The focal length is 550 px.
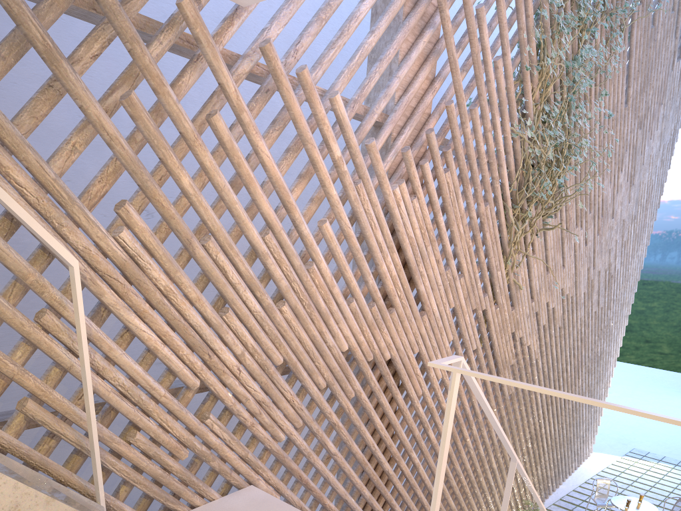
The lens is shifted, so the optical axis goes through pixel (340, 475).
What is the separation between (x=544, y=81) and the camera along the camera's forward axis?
8.22ft

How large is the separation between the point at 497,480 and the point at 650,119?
3.07 meters

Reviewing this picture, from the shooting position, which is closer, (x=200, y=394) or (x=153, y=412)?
(x=153, y=412)

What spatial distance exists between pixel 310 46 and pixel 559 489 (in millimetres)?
4146

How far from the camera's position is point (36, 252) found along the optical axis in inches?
41.7

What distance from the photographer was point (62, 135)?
7.89ft

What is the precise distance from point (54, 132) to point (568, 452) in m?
4.74

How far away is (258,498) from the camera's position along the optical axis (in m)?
1.59

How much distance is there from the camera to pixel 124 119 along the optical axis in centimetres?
256

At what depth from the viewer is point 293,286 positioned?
5.14ft

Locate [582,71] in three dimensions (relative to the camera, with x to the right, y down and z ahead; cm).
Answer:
(113, -188, 255)

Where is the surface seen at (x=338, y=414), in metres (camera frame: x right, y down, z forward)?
(-0.01, -0.23, 2.04)

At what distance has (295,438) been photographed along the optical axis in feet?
5.82

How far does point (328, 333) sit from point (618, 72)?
272 centimetres

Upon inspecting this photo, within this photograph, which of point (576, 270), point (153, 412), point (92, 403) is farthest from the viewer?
point (576, 270)

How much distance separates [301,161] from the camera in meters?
3.36

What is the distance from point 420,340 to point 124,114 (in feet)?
5.84

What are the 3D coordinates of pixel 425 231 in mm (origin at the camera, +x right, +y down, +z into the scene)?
(319, -908, 2040)

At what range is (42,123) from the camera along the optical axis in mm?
2339

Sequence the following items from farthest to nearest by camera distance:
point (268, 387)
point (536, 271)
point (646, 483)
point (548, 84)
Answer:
1. point (646, 483)
2. point (536, 271)
3. point (548, 84)
4. point (268, 387)

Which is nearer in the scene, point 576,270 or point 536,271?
point 536,271

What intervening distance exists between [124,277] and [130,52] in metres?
0.41

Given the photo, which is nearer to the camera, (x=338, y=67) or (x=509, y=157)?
(x=509, y=157)
